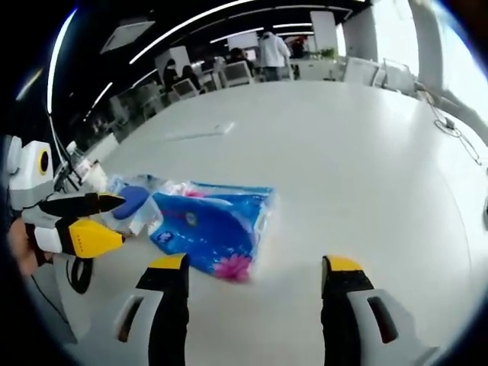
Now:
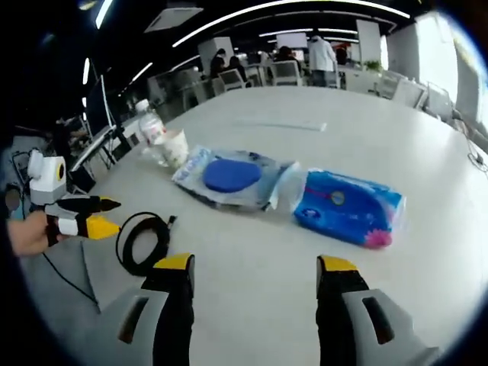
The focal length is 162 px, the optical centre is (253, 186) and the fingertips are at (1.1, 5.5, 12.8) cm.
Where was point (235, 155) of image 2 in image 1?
[137, 180]
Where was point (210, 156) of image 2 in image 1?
[122, 184]
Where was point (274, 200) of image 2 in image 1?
[136, 225]
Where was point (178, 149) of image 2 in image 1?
[97, 183]
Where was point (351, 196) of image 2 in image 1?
[203, 213]
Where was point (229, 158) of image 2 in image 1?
[132, 184]
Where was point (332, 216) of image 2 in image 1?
[187, 238]
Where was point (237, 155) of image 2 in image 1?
[138, 179]
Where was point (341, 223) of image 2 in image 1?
[194, 246]
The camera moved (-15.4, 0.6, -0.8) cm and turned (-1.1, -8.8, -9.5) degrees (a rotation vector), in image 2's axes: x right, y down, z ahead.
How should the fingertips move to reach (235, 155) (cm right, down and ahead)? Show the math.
In image 1: (137, 180)
Lens distortion: too large to triangulate
Depth ≈ 31.6 cm
Right of the camera ≈ -3.4 cm
Down from the camera ≈ -6.2 cm
From the fingertips = (right, down, depth) - fingertips = (-3.4, -6.2, 31.6) - (1.1, 5.5, 12.8) = (-4.5, -11.7, 18.8) cm
Between the fingers? no
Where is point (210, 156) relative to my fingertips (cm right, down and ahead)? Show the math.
In image 1: (122, 184)
Lens distortion: too large to triangulate
Depth ≈ 32.2 cm
Right of the camera ≈ -8.8 cm
Down from the camera ≈ -6.1 cm
From the fingertips = (right, down, depth) - fingertips = (-8.8, -6.1, 32.2) - (1.1, 5.5, 12.8) = (-9.9, -11.6, 19.4) cm
Between the fingers? no
